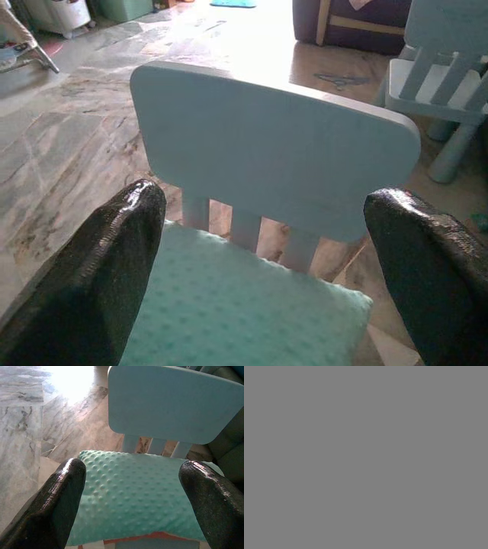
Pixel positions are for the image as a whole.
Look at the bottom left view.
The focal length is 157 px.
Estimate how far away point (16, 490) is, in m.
0.761
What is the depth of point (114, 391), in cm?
37.9
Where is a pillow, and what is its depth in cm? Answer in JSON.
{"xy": [133, 499], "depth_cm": 34.4}
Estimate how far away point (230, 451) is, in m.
0.944
